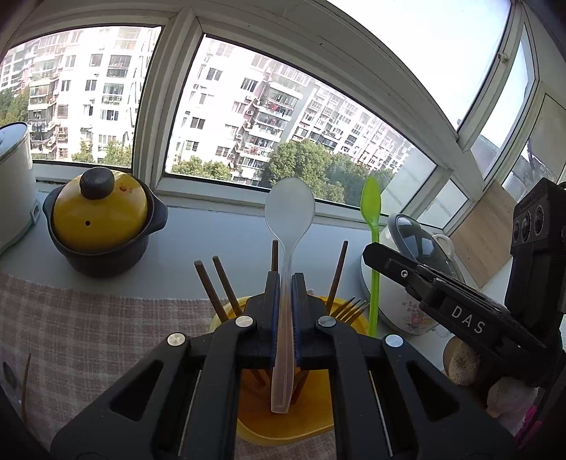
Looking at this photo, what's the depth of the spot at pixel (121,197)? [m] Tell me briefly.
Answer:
The depth of the spot at pixel (121,197) is 0.213 m.
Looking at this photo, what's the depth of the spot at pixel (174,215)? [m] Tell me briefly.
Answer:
The depth of the spot at pixel (174,215) is 0.369 m.
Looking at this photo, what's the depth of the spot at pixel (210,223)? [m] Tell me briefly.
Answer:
The depth of the spot at pixel (210,223) is 0.399 m.
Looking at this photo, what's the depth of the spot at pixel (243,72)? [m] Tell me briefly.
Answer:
The depth of the spot at pixel (243,72) is 0.307 m.
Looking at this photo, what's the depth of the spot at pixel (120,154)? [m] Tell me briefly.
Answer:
The depth of the spot at pixel (120,154) is 0.323 m.
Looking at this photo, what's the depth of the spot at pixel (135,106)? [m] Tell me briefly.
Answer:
The depth of the spot at pixel (135,106) is 0.276 m.
